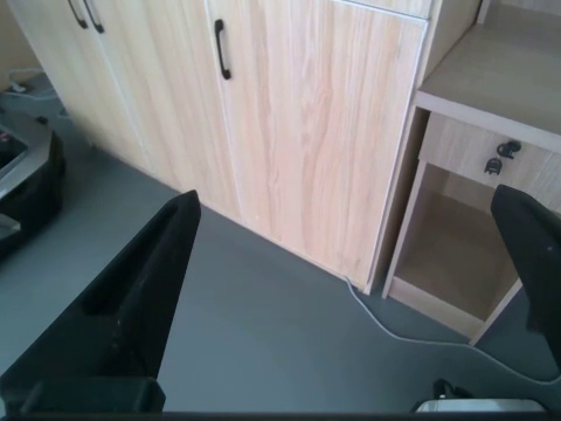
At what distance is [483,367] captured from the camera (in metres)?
0.90

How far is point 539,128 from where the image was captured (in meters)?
0.51

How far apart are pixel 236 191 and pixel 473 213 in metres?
0.66

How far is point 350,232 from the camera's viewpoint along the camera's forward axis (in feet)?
2.86

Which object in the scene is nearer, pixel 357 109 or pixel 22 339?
pixel 357 109

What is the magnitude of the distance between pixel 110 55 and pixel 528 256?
1.04m

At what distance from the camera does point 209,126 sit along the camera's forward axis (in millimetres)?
906

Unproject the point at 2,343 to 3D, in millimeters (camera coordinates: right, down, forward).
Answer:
(-663, 319, 957)

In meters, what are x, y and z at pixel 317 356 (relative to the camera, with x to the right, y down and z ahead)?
(0.091, 0.357, 0.926)

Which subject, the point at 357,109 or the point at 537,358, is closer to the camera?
the point at 357,109

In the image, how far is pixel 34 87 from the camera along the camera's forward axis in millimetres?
1554

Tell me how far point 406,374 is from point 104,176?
1.07 m

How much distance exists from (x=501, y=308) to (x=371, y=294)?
0.33 metres

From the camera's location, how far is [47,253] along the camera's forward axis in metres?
1.11

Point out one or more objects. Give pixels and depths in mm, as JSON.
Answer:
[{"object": "wooden cabinet", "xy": [320, 117], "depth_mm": 711}, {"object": "grey floor", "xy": [284, 305], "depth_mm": 1007}]

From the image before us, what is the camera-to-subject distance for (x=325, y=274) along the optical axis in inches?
41.72

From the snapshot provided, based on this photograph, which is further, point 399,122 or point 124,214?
point 124,214

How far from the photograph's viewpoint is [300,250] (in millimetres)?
1027
